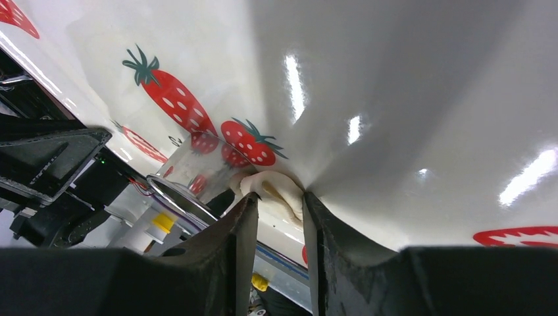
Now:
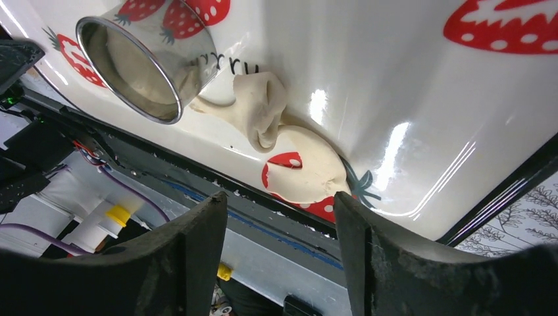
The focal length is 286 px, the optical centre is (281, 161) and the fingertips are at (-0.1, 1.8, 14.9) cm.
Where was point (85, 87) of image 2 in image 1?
[144, 157]
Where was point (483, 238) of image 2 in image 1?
out of view
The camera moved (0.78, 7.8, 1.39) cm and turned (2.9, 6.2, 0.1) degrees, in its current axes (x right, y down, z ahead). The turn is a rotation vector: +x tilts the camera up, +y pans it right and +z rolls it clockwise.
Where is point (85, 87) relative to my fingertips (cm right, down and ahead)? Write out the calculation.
In image 1: (144, 157)
Lens distortion: small
Corrected for the turn = (144, 157) rotated by (-2.9, -6.2, -0.1) degrees = (104, 172)
Parallax in y = 172 - 87 = 85 px
Pixels from centre = 172 - 161 = 11 px
Depth = (focal length × move down - pixels from centre × move ahead) / parallax = (286 × 7.8 - 11 × 1.39) / 85 = (2230.8 - 15.29) / 85 = 2215.51 / 85 = 26.1 cm
Right of the camera ≈ -18.2 cm
Down from the camera ≈ -6.8 cm
From the fingertips = (right, down, depth) - fingertips = (-18.2, -6.8, 26.1) - (-0.1, 1.8, 14.9) = (-18.1, -8.6, 11.2) cm
Would the fingertips close on that exact spot? no
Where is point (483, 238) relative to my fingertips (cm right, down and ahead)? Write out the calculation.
In image 1: out of view, so can't triangulate
Estimated depth ≈ 16.0 cm
Right of the camera ≈ 11.5 cm
Down from the camera ≈ 4.4 cm
From the fingertips = (right, down, depth) - fingertips = (11.5, 4.4, 16.0) - (-0.1, 1.8, 14.9) = (11.6, 2.6, 1.1) cm
Would the fingertips close on that exact spot? no
